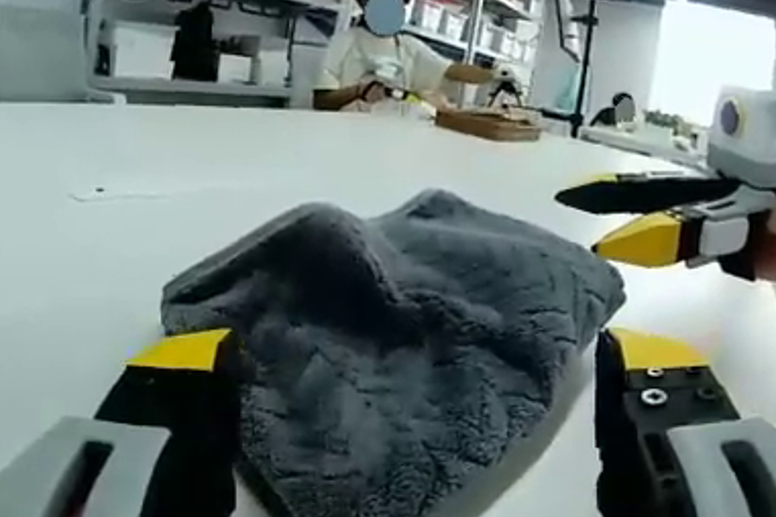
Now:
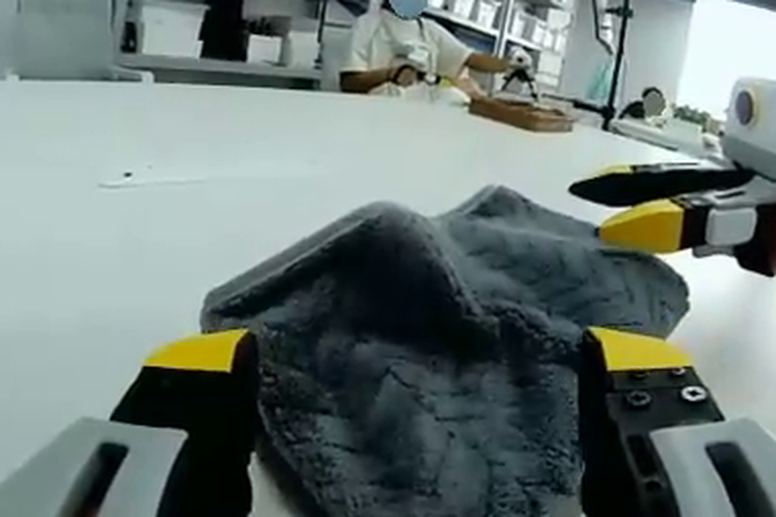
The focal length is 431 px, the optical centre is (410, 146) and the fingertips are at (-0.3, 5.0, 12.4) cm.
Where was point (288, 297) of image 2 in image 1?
[231, 285]
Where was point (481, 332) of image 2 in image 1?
[403, 317]
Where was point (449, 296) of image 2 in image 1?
[371, 283]
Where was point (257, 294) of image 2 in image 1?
[205, 283]
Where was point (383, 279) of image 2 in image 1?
[315, 270]
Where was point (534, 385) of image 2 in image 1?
[451, 364]
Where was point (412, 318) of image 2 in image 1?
[339, 304]
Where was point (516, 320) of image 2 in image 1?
[437, 306]
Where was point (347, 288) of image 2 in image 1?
[284, 277]
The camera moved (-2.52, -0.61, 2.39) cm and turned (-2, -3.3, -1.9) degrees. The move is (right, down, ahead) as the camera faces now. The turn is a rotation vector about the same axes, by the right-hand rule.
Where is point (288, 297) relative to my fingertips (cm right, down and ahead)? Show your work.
Same point in image 1: (231, 285)
Lens distortion: too large to triangulate
Depth by eye ≈ 16.5 cm
Right of the camera ≈ -5.0 cm
Down from the camera ≈ 6.2 cm
From the fingertips = (right, down, depth) - fingertips = (-5.0, 6.2, 16.5) - (-0.3, 5.0, 12.4) = (-4.7, 1.2, 4.1) cm
Between the fingers? no
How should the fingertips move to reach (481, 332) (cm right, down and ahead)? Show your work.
Same point in image 1: (403, 317)
Lens distortion: too large to triangulate
Depth by eye ≈ 17.4 cm
Right of the camera ≈ 3.1 cm
Down from the camera ≈ 8.1 cm
From the fingertips = (right, down, depth) - fingertips = (3.1, 8.1, 17.4) - (-0.3, 5.0, 12.4) = (3.4, 3.1, 5.0) cm
Between the fingers? no
